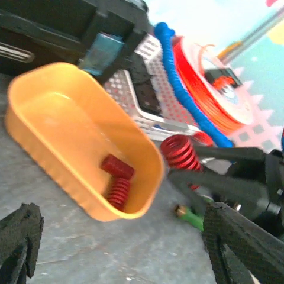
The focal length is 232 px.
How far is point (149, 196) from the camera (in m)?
0.333
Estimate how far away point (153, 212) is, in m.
0.412
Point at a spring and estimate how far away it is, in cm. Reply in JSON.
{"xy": [180, 153], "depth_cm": 21.4}
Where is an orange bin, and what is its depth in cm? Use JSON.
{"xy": [32, 100], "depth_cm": 36.2}
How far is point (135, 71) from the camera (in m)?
0.579
